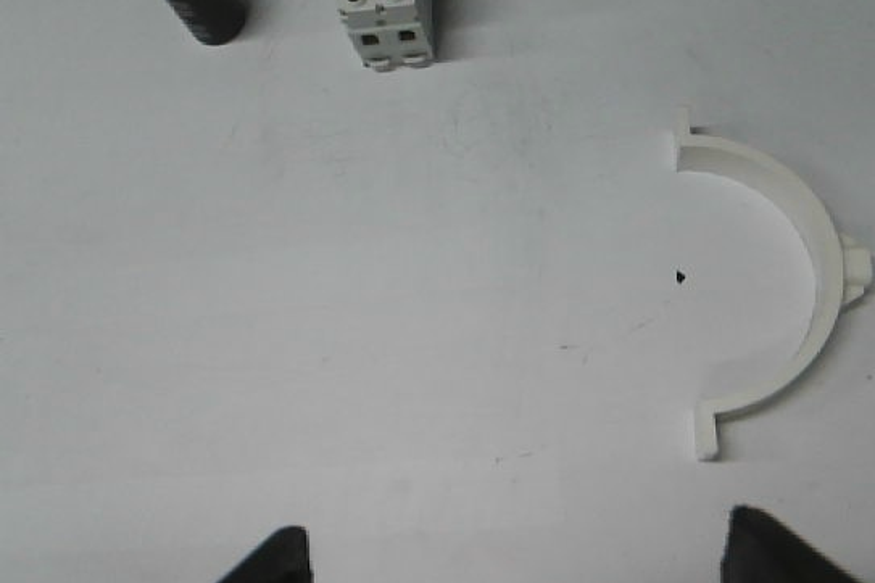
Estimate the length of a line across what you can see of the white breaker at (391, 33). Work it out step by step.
True span ≈ 3.8 cm
Edge pixels: (348, 33), (431, 33)
Apparent span = 431 - 348 = 83 px
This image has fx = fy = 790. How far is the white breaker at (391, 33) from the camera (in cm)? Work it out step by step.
Distance = focal length * true span / apparent span = 790 * 3.8 / 83 = 36.2 cm
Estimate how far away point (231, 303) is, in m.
0.368
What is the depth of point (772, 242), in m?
0.346
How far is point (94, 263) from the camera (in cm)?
38.1
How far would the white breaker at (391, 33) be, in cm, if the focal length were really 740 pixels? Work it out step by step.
Distance = focal length * true span / apparent span = 740 * 3.8 / 83 = 33.9 cm
